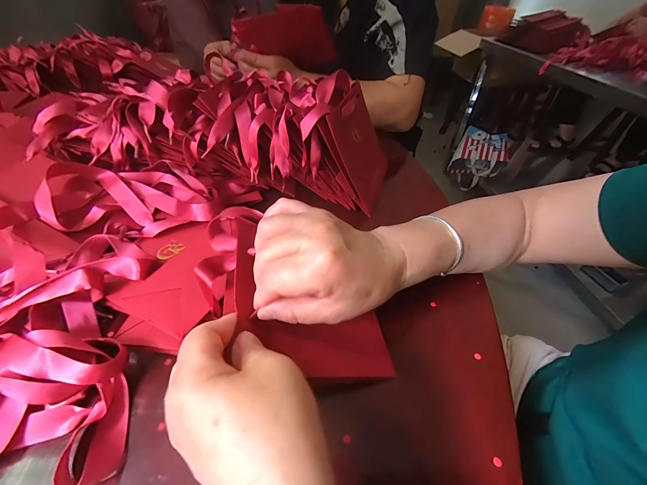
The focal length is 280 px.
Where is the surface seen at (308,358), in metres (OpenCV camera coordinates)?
(-0.011, 0.089, 0.217)

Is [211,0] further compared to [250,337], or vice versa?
[211,0]

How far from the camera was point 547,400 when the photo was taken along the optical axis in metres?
0.340

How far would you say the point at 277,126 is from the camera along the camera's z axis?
0.342 meters

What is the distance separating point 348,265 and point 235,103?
30.0cm

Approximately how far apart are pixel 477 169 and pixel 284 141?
1821 mm

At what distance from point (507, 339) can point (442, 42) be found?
7.458 ft

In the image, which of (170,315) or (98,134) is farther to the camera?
(98,134)

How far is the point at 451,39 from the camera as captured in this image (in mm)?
1996

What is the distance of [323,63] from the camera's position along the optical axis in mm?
522

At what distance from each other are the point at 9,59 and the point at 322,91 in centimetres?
78.1

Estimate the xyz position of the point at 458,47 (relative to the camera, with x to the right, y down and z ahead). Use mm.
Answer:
(926, -1339, 1923)

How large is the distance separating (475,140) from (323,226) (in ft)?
6.654

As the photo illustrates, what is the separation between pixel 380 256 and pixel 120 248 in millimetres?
266

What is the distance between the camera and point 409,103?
0.541 metres

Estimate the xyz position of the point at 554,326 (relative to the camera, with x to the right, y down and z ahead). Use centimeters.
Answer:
(108.4, 39.2, 131.6)

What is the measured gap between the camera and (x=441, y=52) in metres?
2.068

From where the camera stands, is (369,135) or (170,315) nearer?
(170,315)

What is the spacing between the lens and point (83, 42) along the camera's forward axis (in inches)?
25.27

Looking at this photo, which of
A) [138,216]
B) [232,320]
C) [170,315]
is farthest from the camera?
[138,216]

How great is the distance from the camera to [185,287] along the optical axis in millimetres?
252

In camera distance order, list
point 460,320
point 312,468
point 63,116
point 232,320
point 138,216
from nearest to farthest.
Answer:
point 312,468, point 232,320, point 460,320, point 138,216, point 63,116

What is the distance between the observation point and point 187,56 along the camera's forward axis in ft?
3.769
